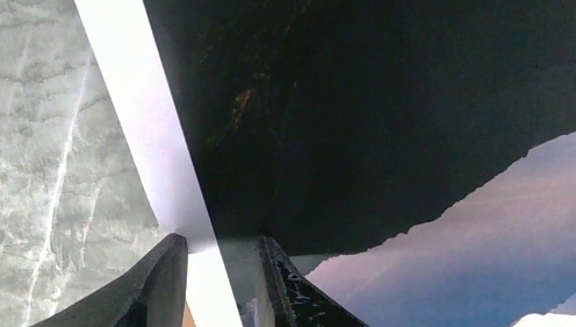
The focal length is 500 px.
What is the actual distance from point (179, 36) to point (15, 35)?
0.143 feet

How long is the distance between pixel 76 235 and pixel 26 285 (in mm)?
33

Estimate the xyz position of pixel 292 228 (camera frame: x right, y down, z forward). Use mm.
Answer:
(1, 19, 150)

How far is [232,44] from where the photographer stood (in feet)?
0.408

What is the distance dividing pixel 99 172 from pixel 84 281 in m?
0.045

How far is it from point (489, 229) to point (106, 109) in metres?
0.113

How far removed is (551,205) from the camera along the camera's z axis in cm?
14.4

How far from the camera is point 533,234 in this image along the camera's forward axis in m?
0.149

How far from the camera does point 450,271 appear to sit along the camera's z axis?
0.510ft

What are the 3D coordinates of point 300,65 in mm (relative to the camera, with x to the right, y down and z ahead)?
(3, -24, 126)

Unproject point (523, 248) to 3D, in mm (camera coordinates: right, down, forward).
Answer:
(68, 25, 151)

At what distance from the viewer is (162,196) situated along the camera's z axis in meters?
0.146

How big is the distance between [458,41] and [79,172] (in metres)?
0.108

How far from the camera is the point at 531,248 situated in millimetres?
151

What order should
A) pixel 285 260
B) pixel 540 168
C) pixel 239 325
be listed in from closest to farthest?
pixel 285 260 < pixel 540 168 < pixel 239 325

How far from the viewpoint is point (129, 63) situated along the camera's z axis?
127 mm

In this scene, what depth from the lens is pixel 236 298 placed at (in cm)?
16.4

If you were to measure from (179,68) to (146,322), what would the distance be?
0.221ft

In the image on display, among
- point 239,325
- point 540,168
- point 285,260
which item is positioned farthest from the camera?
point 239,325

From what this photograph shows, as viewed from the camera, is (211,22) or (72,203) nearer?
(211,22)

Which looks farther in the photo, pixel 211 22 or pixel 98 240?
pixel 98 240

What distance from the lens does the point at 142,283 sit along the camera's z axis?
3.85 inches

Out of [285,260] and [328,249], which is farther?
[328,249]
